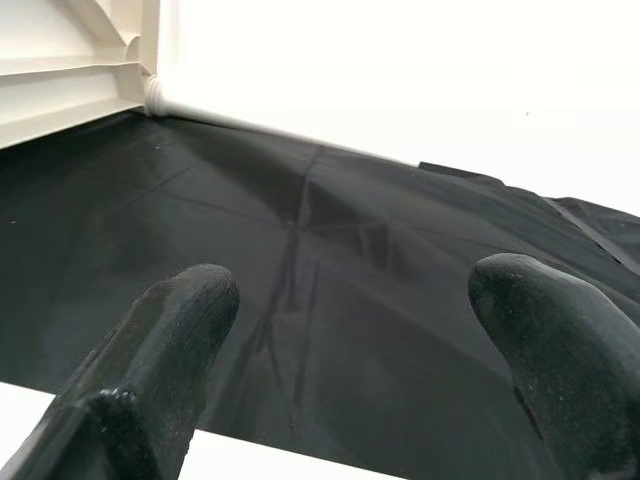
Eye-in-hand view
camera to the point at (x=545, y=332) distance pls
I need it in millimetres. 73 mm
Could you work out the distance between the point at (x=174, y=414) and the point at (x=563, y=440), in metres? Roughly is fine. 0.07 m
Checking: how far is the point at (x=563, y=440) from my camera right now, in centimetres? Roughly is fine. 7 cm
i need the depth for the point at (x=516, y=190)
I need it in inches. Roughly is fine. 23 in
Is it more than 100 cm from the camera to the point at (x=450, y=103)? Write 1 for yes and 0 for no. 0
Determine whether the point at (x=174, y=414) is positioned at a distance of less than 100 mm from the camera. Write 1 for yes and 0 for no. 1
